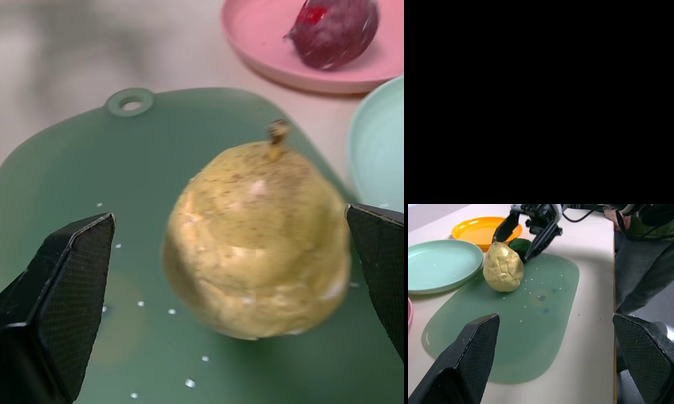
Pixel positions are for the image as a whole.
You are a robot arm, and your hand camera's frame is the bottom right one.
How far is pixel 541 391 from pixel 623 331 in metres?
0.138

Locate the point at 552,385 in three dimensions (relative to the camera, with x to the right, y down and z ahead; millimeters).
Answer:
(13, 96, 193)

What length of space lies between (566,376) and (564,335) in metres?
0.061

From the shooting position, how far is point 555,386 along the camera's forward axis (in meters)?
0.193

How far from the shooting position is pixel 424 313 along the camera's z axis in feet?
0.860

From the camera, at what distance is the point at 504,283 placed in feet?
0.882

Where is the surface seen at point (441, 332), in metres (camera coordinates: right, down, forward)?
(-0.144, 0.040, 0.237)

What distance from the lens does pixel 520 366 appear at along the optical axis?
206 mm

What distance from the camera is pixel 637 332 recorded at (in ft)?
0.249

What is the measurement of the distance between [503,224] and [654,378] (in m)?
0.336

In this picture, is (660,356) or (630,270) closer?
(660,356)

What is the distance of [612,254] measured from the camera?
1.413ft

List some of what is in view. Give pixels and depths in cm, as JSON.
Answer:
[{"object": "dark green bumpy toy", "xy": [520, 244], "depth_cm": 33.8}]

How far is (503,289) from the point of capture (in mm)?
282

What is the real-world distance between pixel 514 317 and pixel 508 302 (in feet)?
0.120

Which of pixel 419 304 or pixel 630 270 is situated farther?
pixel 630 270

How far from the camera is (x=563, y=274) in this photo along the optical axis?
13.81 inches

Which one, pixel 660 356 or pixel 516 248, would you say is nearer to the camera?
pixel 660 356
